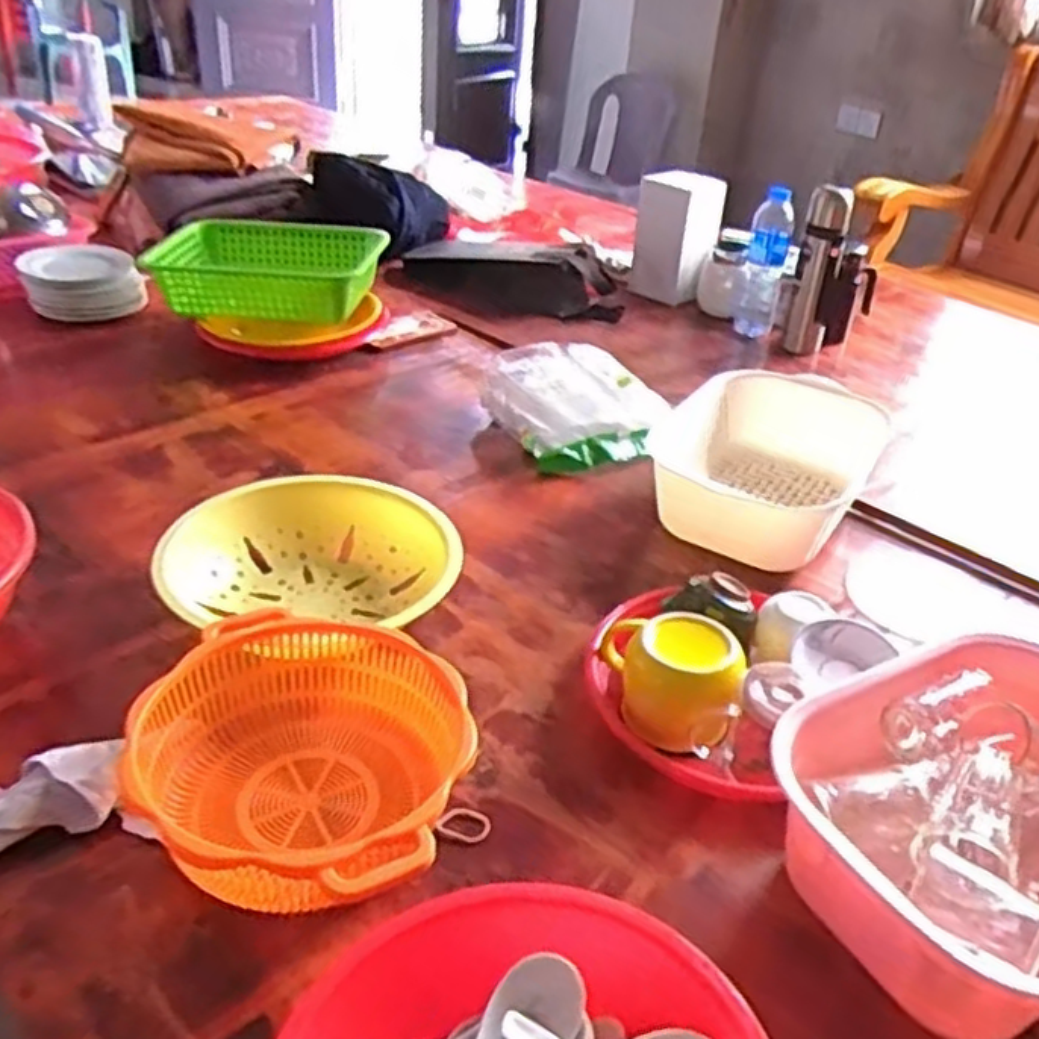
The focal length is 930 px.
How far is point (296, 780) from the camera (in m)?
0.601
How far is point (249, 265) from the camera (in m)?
1.292
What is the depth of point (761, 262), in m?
1.451
